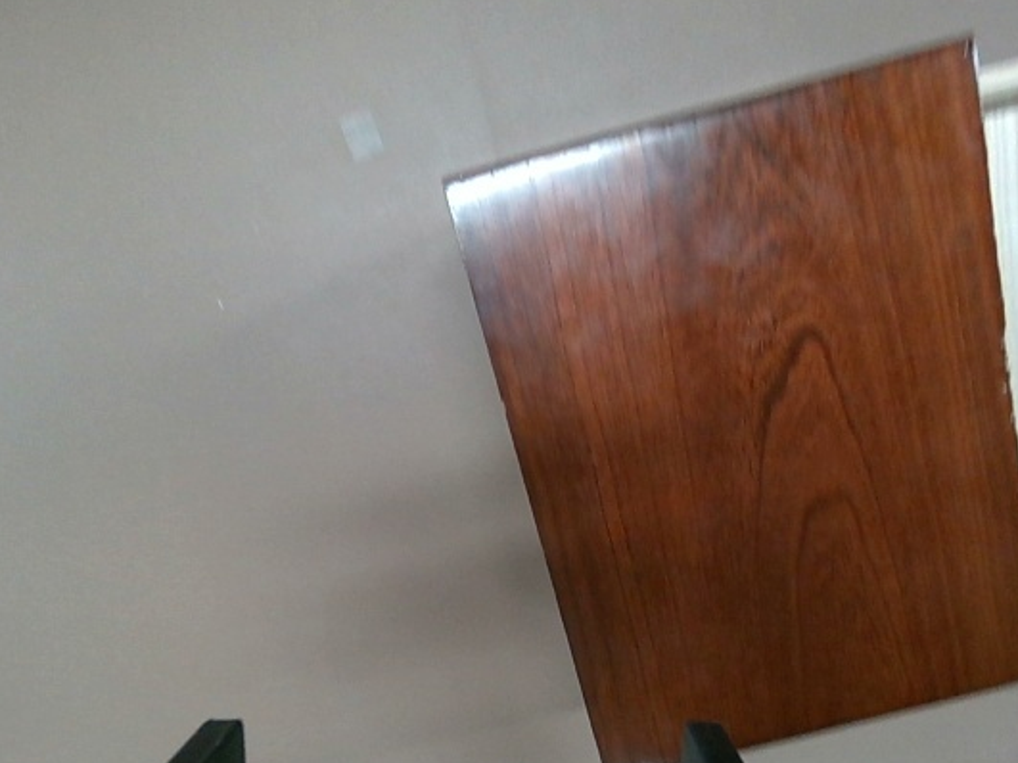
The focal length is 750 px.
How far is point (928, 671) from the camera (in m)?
0.418
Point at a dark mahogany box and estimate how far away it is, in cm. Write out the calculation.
Position in the image: (756, 393)
Edges: (707, 109), (867, 717)
Size in pixels = √((867 - 707)² + (717 - 109)²) = 629 px
True size ≈ 34.1 cm
Depth = focal length × true size / size in pixels = 750 × 34.1 / 629 = 40.7 cm
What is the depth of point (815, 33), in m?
0.530
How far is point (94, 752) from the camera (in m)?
0.659
